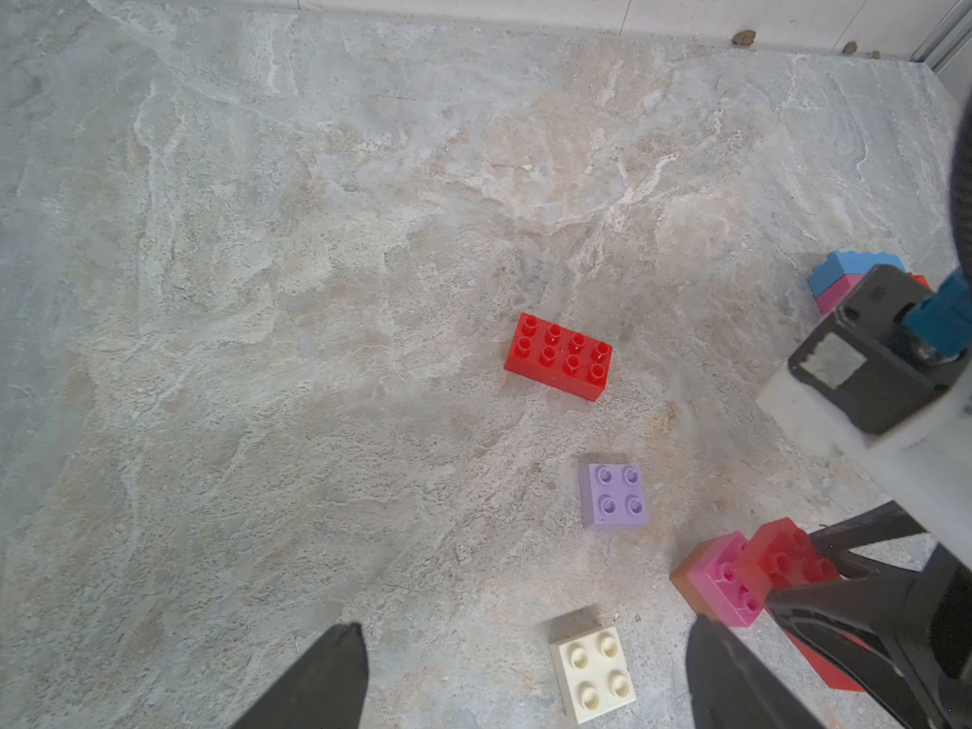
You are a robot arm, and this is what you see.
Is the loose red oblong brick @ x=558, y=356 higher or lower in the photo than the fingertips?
higher
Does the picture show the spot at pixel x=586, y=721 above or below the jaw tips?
below
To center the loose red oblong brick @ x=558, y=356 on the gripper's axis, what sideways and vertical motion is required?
1.8 cm right / 3.2 cm down
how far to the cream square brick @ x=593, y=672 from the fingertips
15.6 cm
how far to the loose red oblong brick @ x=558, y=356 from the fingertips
19.8 cm
